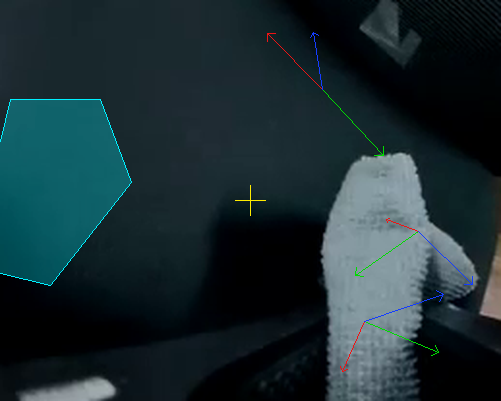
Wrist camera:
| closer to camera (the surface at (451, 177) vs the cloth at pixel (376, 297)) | the cloth at pixel (376, 297) |
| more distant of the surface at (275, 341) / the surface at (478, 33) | the surface at (478, 33) |
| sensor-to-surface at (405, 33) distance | 22.3 centimetres |
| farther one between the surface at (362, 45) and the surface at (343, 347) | the surface at (362, 45) |
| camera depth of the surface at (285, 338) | 7.8 centimetres |
